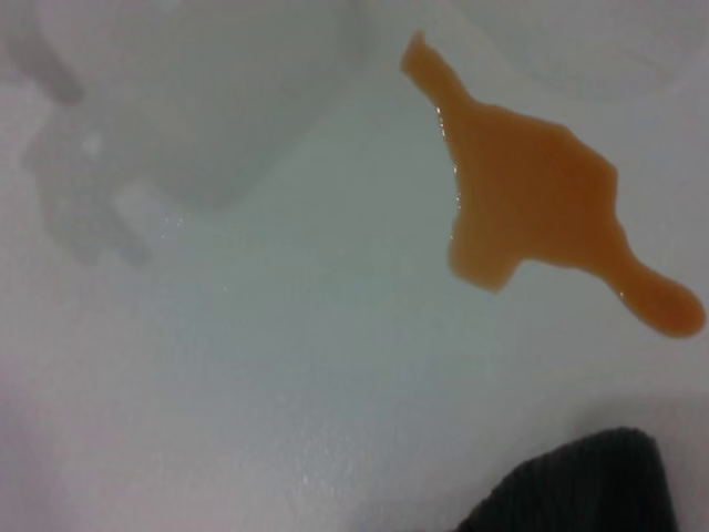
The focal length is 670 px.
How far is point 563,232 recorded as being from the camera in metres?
0.236

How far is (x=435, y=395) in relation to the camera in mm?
222

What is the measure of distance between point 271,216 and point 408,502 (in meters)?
0.108

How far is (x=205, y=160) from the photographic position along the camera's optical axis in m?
0.251

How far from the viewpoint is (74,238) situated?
0.804 ft

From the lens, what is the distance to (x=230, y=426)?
0.223 meters

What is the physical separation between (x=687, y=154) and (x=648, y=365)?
0.079 meters

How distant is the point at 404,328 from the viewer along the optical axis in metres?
0.229

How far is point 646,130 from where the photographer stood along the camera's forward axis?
24.6cm

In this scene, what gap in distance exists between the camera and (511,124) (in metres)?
0.249

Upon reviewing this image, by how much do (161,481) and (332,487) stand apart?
0.183ft

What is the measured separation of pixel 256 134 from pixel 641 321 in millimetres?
152

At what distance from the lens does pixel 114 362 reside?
0.758ft

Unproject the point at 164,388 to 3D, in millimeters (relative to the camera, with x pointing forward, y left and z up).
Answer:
(227, 66, -41)

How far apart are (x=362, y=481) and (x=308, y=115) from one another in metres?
0.134

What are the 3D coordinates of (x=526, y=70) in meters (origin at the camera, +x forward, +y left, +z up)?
(0.256, -0.062, 0.075)

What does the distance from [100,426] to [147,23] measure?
0.516ft

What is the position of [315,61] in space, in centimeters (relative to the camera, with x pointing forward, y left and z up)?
(26.2, 1.8, 8.0)
